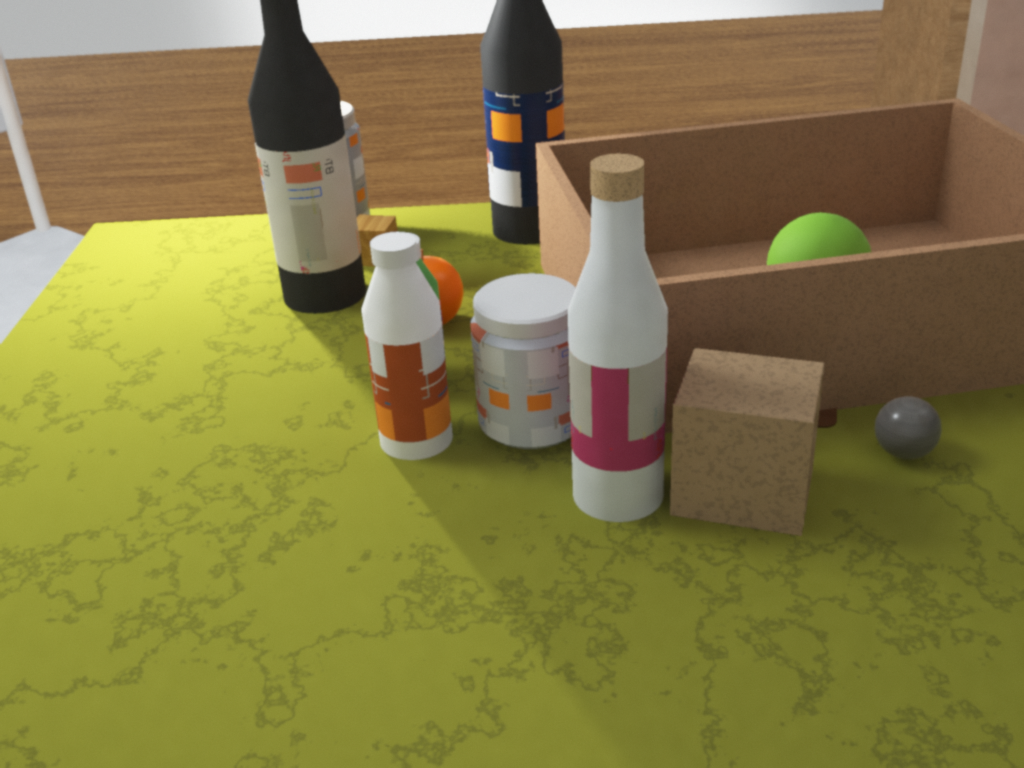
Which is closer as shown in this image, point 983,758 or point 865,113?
point 983,758

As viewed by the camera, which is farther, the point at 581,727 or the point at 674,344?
the point at 674,344

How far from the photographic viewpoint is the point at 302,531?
71.9 centimetres

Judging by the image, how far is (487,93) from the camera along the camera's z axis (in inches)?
40.41

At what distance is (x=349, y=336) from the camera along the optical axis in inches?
37.13

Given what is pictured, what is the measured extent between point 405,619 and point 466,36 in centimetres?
497.8

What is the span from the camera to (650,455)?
69.0 cm

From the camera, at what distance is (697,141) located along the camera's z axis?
0.995 metres

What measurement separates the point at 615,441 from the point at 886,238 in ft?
1.648

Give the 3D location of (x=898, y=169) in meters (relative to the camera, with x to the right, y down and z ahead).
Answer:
(0.366, -0.203, 1.042)

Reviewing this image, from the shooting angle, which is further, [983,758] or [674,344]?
[674,344]

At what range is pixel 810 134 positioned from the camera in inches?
39.73

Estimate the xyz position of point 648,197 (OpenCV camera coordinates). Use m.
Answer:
(0.126, -0.172, 1.015)

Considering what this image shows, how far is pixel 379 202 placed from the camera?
352.7 centimetres

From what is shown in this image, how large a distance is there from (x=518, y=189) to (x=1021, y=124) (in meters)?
2.198

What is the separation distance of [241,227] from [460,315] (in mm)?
327

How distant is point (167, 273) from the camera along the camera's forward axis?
1.072m
